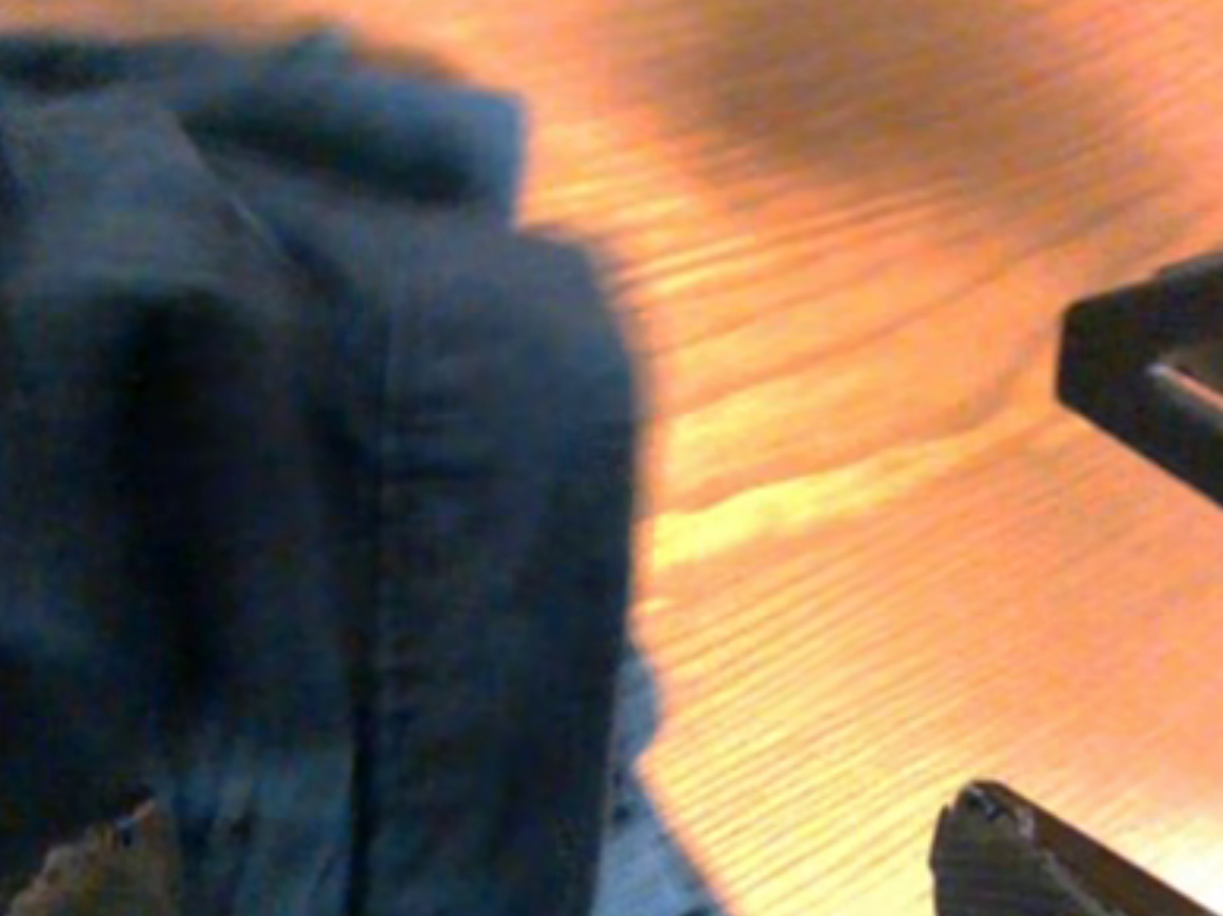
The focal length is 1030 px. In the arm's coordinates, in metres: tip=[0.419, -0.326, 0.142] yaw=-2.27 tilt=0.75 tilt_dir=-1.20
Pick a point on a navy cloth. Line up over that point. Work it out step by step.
Navy cloth: at (93, 412)
Where the gripper would land: (292, 743)
Gap right in the picture ≈ -0.044 m
Gap up in the picture ≈ 0.068 m
Picture right, in the arm's axes = (cos(yaw), sin(yaw)) = (cos(-2.27), sin(-2.27)) = (-0.644, -0.765)
Picture up, in the arm's axes = (-sin(yaw), cos(yaw)) = (0.765, -0.644)
Move = gap right × picture right + gap up × picture up = -0.044 × (-0.644, -0.765) + 0.068 × (0.765, -0.644) = (0.080, -0.010) m
New position = tip + move = (0.419, -0.326) + (0.080, -0.010) = (0.499, -0.336) m
Distance to move = √(0.080² + (-0.010)²) = 0.081 m
Lined up to begin with (within 0.02 m)? 0.081 ≥ 0.02, so no
